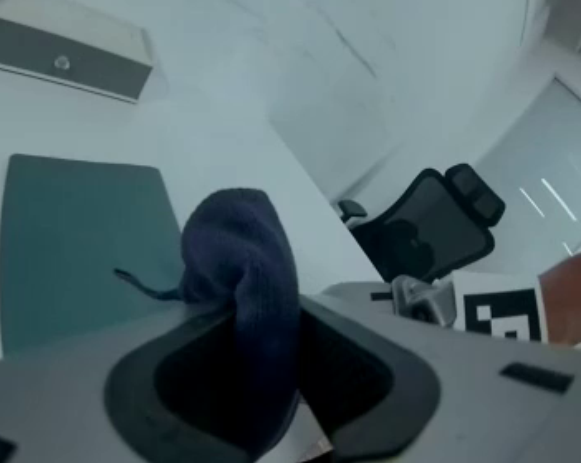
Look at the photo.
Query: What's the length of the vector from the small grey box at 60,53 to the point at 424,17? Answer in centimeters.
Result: Somewhere around 93.2 centimetres.
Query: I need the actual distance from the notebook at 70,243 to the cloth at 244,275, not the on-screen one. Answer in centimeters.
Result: My estimate is 14.8 centimetres.
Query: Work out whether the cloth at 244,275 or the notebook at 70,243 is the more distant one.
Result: The farther one is the notebook.
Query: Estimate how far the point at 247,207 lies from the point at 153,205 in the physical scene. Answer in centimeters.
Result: That's roughly 16.3 centimetres.
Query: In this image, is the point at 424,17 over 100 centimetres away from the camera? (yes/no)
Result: No.
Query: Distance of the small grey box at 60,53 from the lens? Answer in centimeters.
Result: Somewhere near 17.1 centimetres.
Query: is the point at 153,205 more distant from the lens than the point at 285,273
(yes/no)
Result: Yes.
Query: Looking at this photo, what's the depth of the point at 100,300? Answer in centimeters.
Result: It's roughly 14.3 centimetres from the lens.
